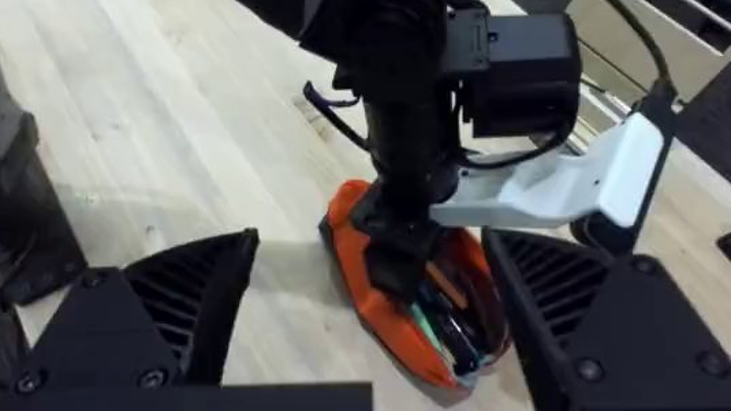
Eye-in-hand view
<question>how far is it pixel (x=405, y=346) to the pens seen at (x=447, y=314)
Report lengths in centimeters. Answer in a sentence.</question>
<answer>The estimated distance from the pens seen at (x=447, y=314) to pixel (x=405, y=346) is 5.5 cm.</answer>
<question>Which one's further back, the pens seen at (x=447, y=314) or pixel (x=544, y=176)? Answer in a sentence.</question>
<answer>Depth comparison of the pens seen at (x=447, y=314) and pixel (x=544, y=176): the farther is the pens seen at (x=447, y=314).</answer>
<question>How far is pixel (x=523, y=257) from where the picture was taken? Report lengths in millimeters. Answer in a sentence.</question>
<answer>The camera is separated from pixel (x=523, y=257) by 155 mm.</answer>
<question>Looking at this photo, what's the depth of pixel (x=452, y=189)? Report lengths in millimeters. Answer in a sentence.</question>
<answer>The range from the camera to pixel (x=452, y=189) is 334 mm.</answer>
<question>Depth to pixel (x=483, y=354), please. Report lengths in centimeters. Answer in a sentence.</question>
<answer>Measured from the camera, pixel (x=483, y=354) is 45.7 cm away.</answer>
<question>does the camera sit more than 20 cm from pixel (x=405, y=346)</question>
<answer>yep</answer>
